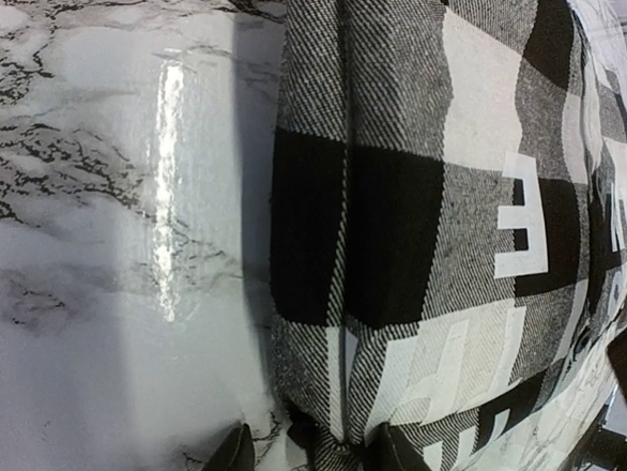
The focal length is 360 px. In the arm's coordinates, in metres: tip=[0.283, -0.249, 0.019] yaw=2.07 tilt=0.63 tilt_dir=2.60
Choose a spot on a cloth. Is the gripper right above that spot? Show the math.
Cloth: at (456, 190)
Going straight down, the gripper lands at: (315, 444)
Offset right in the image ≈ 0.026 m
Offset up in the image ≈ 0.069 m
Image right, in the arm's axes = (cos(yaw), sin(yaw)) = (cos(2.07), sin(2.07)) = (-0.479, 0.878)
Image up, in the arm's axes = (-sin(yaw), cos(yaw)) = (-0.878, -0.479)
Move = offset right × image right + offset up × image up = 0.026 × (-0.479, 0.878) + 0.069 × (-0.878, -0.479) = (-0.073, -0.010) m
Target = tip + move = (0.283, -0.249) + (-0.073, -0.010) = (0.210, -0.259) m
Length of the move = √((-0.073)² + (-0.010)²) = 0.074 m
Lined up (within 0.02 m)? 0.074 ≥ 0.02, so no
